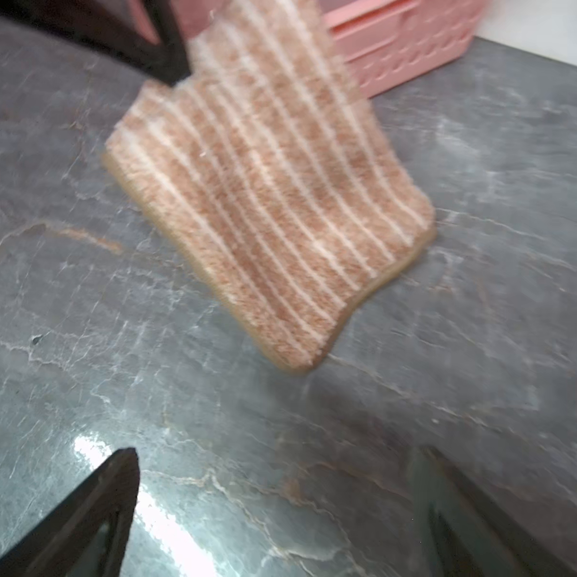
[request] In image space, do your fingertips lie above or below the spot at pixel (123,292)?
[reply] Below.
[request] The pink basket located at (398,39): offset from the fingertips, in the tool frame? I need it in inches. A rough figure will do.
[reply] Right 4 in, up 5 in, forward 9 in.
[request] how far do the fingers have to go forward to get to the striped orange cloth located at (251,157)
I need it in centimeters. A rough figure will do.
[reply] About 13 cm.
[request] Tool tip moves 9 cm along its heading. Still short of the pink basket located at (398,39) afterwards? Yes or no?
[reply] Yes.
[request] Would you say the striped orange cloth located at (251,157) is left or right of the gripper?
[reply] Left.
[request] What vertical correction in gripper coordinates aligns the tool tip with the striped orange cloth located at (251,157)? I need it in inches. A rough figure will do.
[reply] Up 3 in.
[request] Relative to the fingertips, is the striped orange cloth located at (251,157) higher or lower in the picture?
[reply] Higher.
